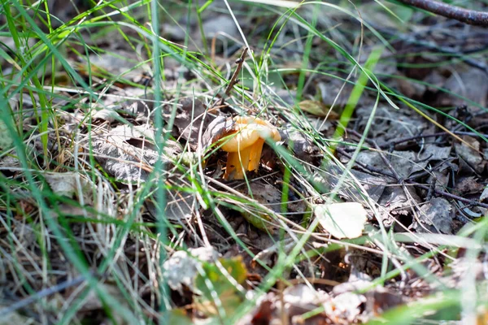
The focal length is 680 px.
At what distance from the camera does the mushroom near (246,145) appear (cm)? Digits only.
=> 38.4
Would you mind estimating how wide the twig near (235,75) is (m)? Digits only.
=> 0.004
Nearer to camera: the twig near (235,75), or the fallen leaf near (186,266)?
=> fallen leaf
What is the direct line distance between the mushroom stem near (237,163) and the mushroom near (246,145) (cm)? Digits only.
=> 2.3
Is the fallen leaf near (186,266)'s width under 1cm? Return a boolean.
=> False
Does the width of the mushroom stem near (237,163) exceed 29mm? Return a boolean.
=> False
